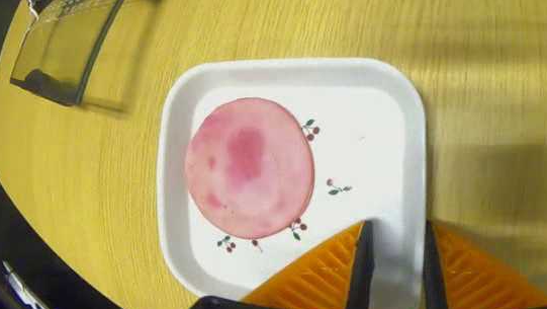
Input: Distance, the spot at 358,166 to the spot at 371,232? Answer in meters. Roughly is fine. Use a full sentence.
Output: The real-world distance between the spot at 358,166 and the spot at 371,232 is approximately 0.04 meters.
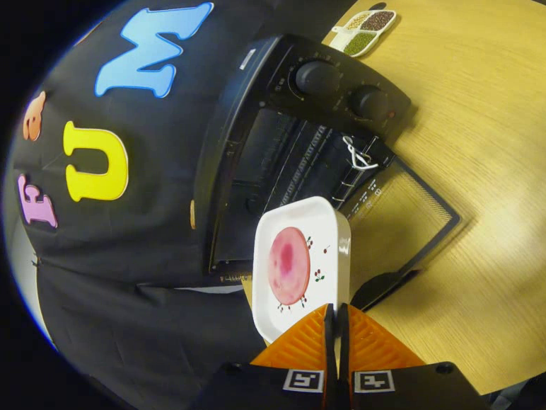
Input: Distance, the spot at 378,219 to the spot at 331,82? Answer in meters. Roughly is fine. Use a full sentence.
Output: The real-world distance between the spot at 378,219 and the spot at 331,82 is approximately 0.19 meters.
